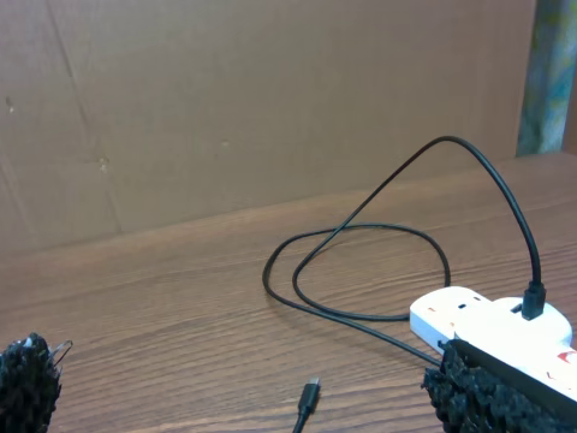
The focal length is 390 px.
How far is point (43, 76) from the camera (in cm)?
54.4
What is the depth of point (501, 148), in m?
0.641
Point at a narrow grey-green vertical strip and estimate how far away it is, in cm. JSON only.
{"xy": [559, 17], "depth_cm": 59.8}
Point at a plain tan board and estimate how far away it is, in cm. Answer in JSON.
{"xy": [262, 102], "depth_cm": 58.1}
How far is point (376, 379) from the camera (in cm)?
30.1
